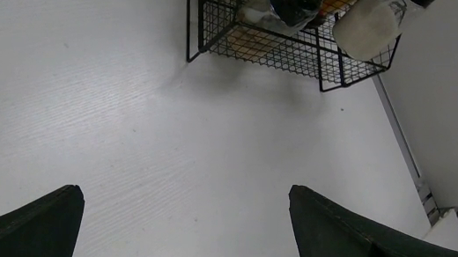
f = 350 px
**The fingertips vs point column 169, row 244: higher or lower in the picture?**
higher

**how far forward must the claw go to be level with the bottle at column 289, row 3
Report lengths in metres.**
0.266 metres

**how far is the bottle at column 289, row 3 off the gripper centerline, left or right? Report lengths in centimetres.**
right 10.1 centimetres

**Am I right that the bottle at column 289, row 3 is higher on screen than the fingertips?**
yes

